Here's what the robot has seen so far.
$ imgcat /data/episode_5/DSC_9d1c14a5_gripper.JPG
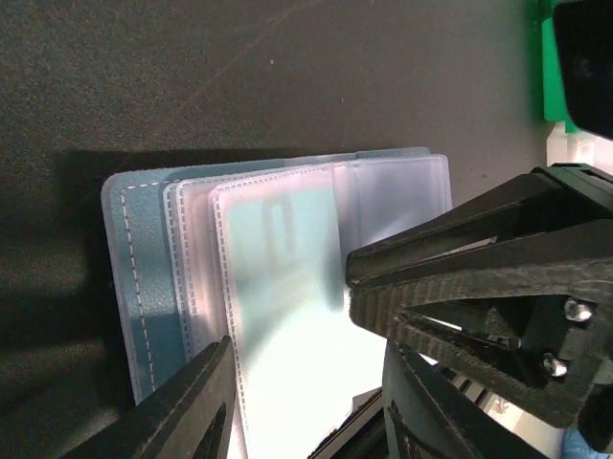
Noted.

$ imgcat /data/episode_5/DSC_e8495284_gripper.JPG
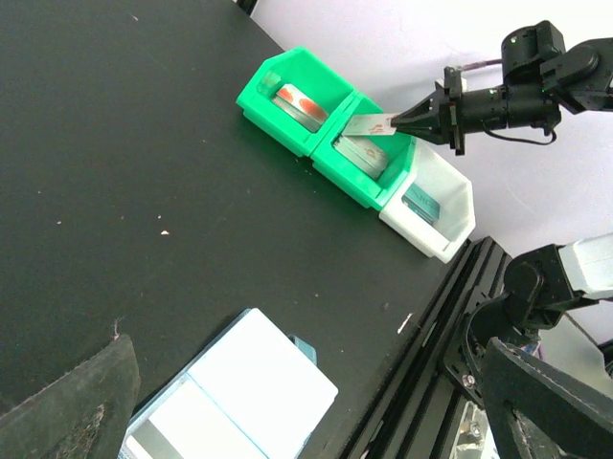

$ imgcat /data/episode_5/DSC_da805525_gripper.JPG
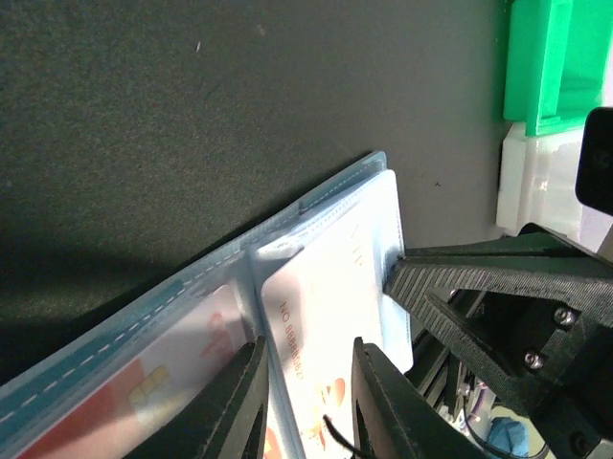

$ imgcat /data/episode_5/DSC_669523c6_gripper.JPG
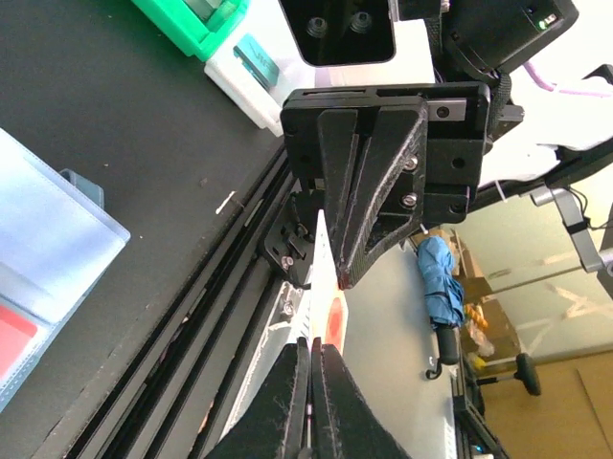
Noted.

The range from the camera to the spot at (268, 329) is 13.9 inches.
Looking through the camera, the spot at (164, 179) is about 12.7 inches away.
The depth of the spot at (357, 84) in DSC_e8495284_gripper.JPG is 30.2 inches.
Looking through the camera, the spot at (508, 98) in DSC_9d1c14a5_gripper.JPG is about 12.4 inches away.
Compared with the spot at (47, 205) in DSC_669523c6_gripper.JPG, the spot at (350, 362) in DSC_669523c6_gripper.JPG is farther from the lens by 9.1 inches.
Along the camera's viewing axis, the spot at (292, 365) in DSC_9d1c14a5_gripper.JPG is 4.7 inches out.
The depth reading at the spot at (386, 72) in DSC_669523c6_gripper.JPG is 8.3 inches.
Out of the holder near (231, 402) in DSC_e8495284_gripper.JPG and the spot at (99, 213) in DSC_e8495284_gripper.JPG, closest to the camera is the holder near (231, 402) in DSC_e8495284_gripper.JPG.
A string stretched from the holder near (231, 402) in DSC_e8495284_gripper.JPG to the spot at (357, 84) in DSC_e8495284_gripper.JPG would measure 26.7 inches.
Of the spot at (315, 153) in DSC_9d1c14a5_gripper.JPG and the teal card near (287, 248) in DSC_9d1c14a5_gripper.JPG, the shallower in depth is the teal card near (287, 248) in DSC_9d1c14a5_gripper.JPG.
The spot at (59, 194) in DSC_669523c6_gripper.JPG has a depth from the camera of 8.8 inches.
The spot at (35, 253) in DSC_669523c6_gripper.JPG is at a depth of 8.2 inches.
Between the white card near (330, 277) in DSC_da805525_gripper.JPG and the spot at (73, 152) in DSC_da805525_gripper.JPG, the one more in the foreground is the spot at (73, 152) in DSC_da805525_gripper.JPG.
